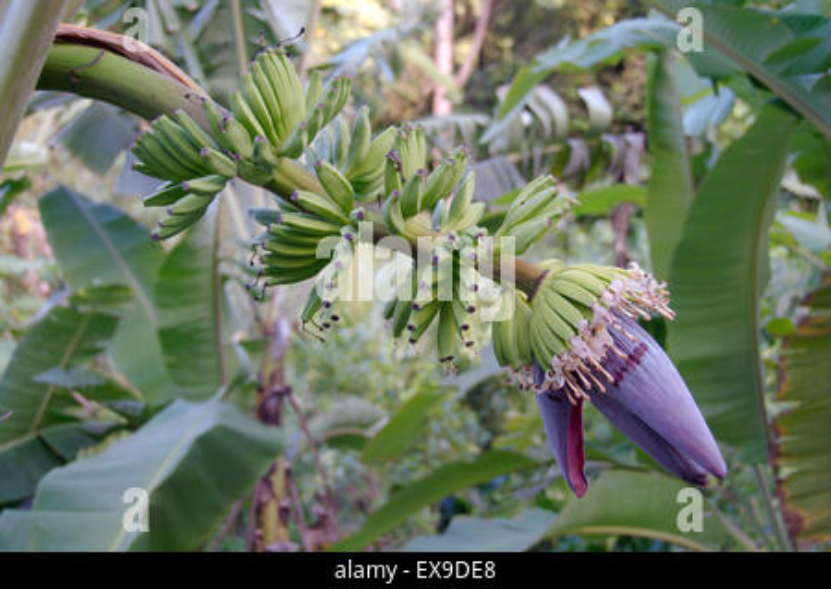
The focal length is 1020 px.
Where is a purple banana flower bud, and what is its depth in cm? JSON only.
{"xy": [623, 388], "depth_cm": 111.9}
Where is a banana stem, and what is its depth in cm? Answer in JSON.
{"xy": [117, 82], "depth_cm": 109.5}
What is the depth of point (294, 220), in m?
1.162
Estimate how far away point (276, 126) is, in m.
1.261
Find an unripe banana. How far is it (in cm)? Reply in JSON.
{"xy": [285, 87], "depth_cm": 125.1}
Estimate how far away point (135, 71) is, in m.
1.102
